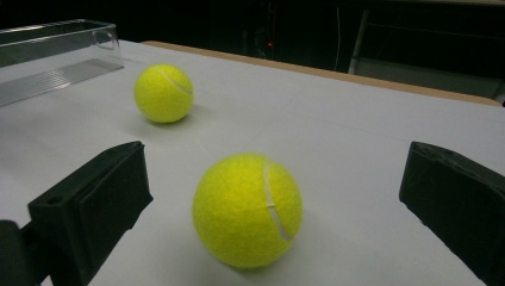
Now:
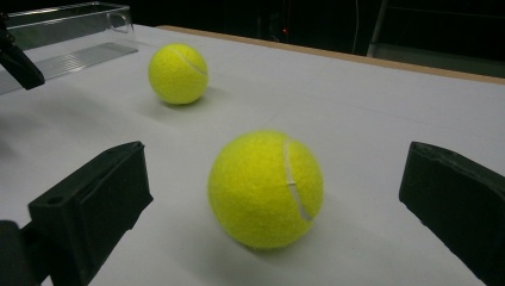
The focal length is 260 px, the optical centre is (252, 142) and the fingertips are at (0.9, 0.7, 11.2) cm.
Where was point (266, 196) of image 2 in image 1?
[247, 218]
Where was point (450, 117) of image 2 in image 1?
[425, 134]
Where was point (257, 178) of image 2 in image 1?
[239, 201]
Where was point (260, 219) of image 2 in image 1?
[241, 241]
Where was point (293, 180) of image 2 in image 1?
[273, 202]
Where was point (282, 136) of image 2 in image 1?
[263, 159]
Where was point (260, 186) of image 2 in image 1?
[241, 209]
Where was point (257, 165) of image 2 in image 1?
[239, 188]
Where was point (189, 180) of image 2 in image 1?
[175, 200]
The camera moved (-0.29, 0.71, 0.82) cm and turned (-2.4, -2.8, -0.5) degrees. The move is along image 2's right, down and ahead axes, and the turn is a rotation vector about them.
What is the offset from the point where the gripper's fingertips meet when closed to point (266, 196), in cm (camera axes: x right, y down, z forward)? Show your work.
Match in image 1: (247, 218)
Lens distortion: small, but the parallax is too slight for a reliable depth
Depth by eye ≈ 12.0 cm
Right of the camera = (x - centre x) * depth / focal length = (266 - 252) * 12.0 / 260 = 0.6 cm
Down from the camera = (y - centre y) * depth / focal length = (196 - 142) * 12.0 / 260 = 2.5 cm
From the fingertips = (right, down, depth) - fingertips = (0.6, 2.5, 12.0) - (0.9, 0.7, 11.2) = (-0.3, 1.8, 0.8) cm
Between the fingers? no
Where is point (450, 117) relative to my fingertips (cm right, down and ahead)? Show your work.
Match in image 1: (425, 134)
Lens distortion: small
Corrected for the turn = (425, 134) rotated by (2.4, 2.8, 0.5) degrees = (444, 124)
Disparity in y = 124 - 117 = 7 px, too small to triangulate
Depth by eye ≈ 27.3 cm
Right of the camera ≈ 21.1 cm
Down from the camera ≈ -2.7 cm
From the fingertips = (right, down, depth) - fingertips = (21.1, -2.7, 27.3) - (0.9, 0.7, 11.2) = (20.2, -3.4, 16.1) cm
Between the fingers? no
